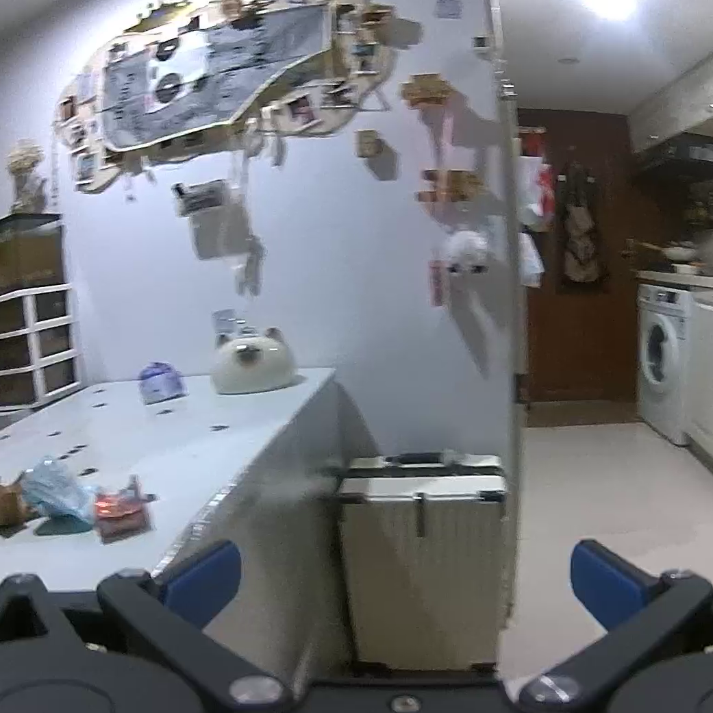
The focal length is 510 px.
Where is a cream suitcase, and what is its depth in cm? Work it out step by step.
Position in the image: (427, 557)
Edges: (344, 566), (512, 558)
Size in pixels = sqrt((512 - 344)^2 + (566 - 558)^2) = 168 px
Physical size: about 35.7 cm
Distance from the camera = focal length * physical size / size in pixels = 510 * 35.7 / 168 = 108.4 cm
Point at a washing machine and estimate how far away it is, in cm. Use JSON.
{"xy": [663, 309], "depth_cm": 250.1}
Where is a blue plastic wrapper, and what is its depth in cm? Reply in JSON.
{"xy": [54, 492], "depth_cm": 45.0}
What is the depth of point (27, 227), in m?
0.949
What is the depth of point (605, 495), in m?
2.083
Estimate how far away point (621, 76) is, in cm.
208.3
